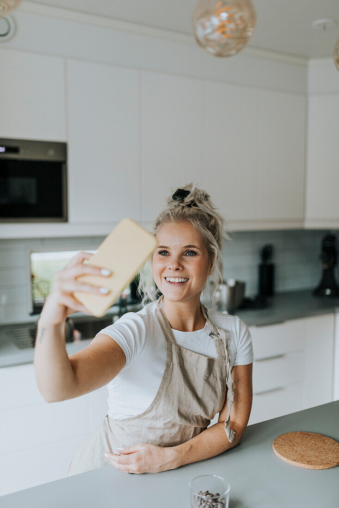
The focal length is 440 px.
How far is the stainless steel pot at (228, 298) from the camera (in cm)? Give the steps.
Opposite edges: (229, 278), (229, 314)
Physical size: about 22.9 cm
Apparent size = 314 - 278 = 36 px
Distance from the camera = focal length * physical size / apparent size = 440 * 22.9 / 36 = 279.9 cm
